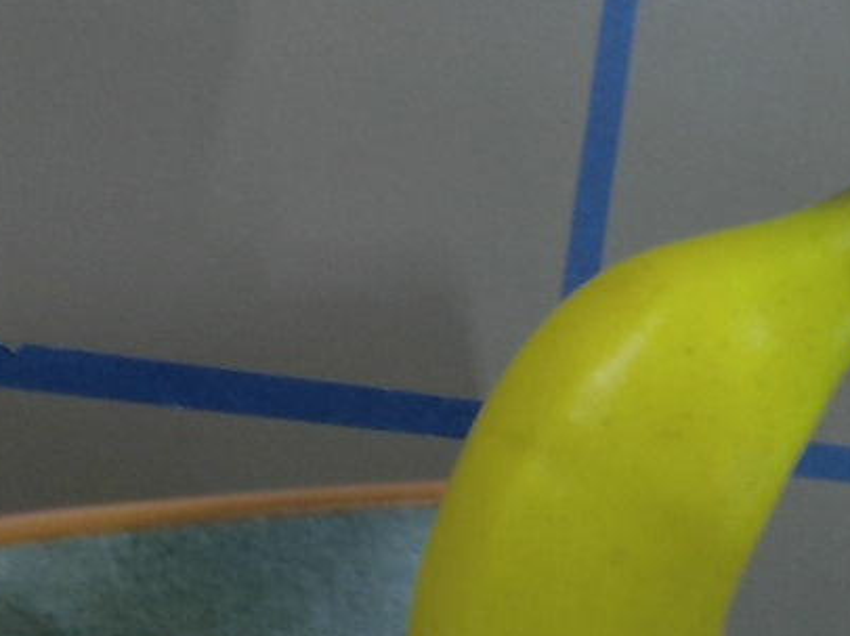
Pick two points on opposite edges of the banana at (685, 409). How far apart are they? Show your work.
Physical size ≈ 3.6 cm
Opposite edges: (554, 312), (785, 483)
Size in pixels = √((785 - 554)² + (483 - 312)²) = 287 px
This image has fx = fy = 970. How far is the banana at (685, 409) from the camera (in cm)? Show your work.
Distance from the camera = focal length · physical size / size in pixels = 970 · 3.6 / 287 = 12.2 cm
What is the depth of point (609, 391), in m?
0.12
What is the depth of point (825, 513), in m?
0.27
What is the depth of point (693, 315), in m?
0.12
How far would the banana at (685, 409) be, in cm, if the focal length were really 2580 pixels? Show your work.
Distance from the camera = focal length · physical size / size in pixels = 2580 · 3.6 / 287 = 32.4 cm
